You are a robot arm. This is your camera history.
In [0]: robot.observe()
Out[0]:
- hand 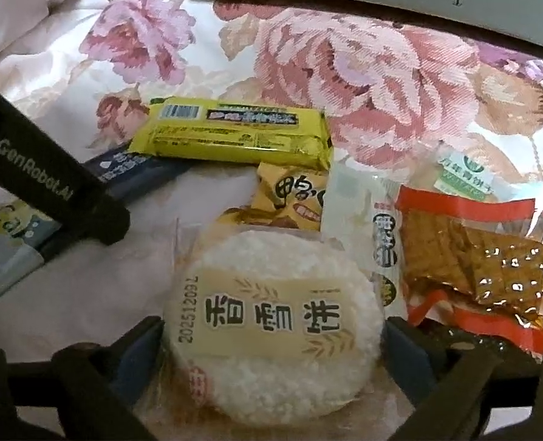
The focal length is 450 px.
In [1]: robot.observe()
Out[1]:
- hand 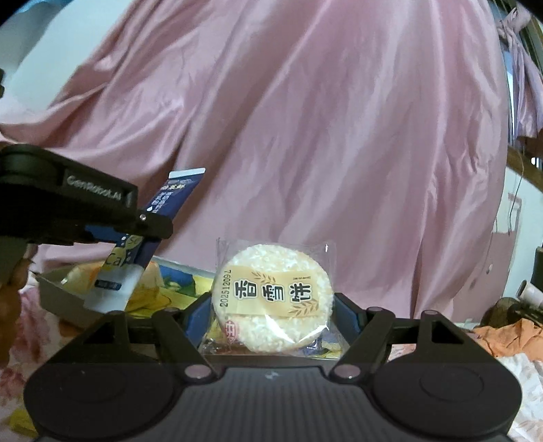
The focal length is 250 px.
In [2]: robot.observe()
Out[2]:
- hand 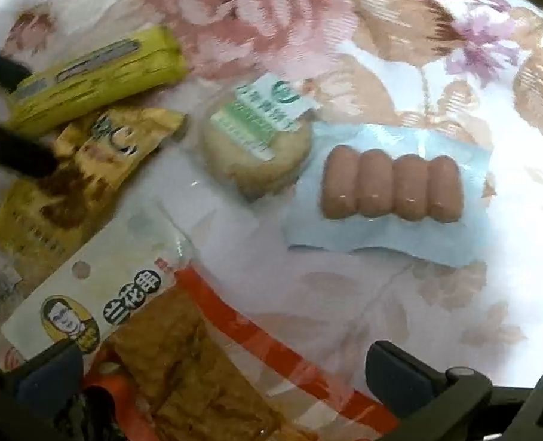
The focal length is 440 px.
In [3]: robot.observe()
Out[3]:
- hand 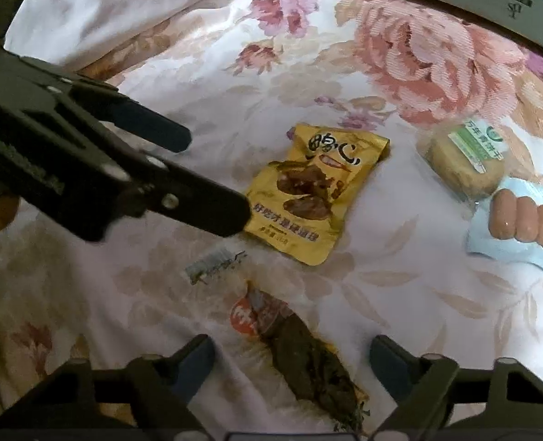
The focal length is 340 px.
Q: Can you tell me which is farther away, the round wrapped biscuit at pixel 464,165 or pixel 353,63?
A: pixel 353,63
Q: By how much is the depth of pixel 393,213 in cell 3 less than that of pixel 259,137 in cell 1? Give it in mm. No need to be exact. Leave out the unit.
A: 319
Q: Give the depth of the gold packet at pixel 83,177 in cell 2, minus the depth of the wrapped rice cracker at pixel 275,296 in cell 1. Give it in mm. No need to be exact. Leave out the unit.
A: 65
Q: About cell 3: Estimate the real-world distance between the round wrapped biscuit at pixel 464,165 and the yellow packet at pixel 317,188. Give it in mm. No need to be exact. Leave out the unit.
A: 88
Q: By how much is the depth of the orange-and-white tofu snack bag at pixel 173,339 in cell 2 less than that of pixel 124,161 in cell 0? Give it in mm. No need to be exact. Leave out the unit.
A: 81
